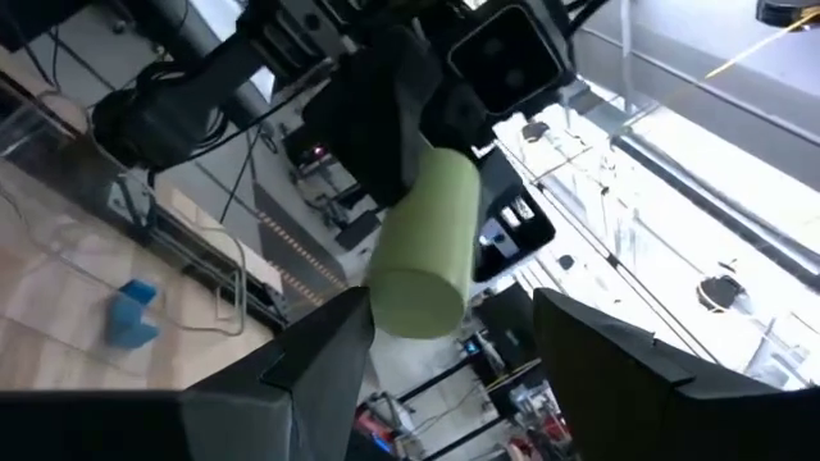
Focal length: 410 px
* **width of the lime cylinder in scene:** 28 millimeters
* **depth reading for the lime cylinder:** 107 millimeters
